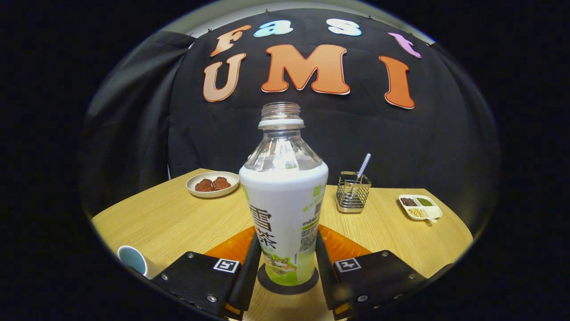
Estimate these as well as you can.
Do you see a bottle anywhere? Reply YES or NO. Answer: YES
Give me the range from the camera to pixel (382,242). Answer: 22 cm, roughly.
